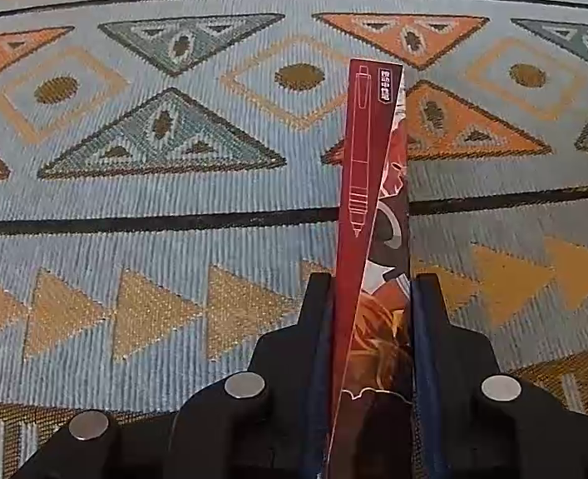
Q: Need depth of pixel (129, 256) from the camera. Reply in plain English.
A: Close to 14.6 centimeters.
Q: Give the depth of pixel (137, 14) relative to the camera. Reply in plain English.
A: 21.1 centimeters from the camera.
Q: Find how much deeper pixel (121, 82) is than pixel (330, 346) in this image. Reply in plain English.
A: My estimate is 8.6 centimeters.
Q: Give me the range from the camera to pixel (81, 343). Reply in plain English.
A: Maybe 13.1 centimeters.
